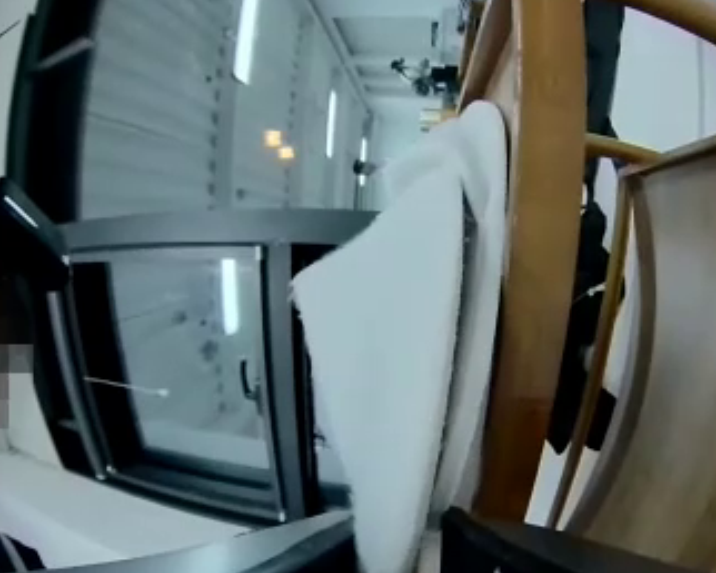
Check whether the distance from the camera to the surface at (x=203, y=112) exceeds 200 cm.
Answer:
Yep.
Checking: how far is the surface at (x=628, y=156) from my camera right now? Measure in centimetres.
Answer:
29.7 cm from the camera.
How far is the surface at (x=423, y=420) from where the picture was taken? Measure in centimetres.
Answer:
9.2 cm or so.
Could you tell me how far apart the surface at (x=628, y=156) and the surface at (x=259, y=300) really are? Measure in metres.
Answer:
Best guess: 0.766 m.
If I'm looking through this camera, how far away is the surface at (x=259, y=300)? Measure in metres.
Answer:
It's about 0.817 m away.
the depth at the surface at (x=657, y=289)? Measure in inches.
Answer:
Estimated at 11.2 in.
